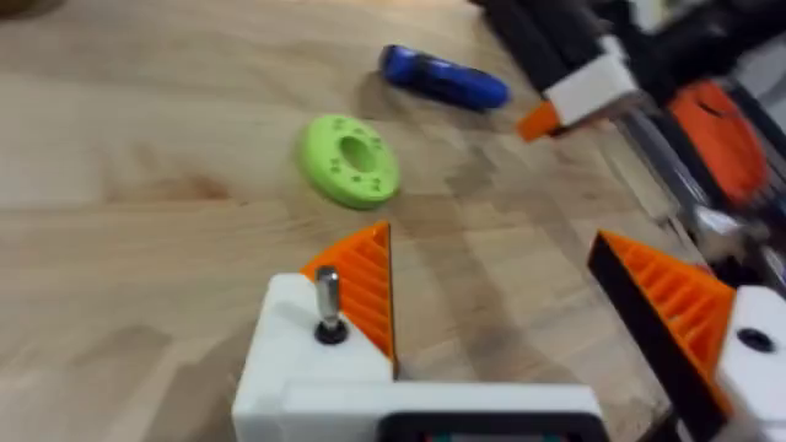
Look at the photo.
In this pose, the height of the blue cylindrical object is four centimetres.
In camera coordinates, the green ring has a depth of forty centimetres.
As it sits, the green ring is two centimetres tall.
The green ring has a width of nine centimetres.
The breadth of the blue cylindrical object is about five centimetres.
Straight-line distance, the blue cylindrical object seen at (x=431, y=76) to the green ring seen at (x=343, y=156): nineteen centimetres.
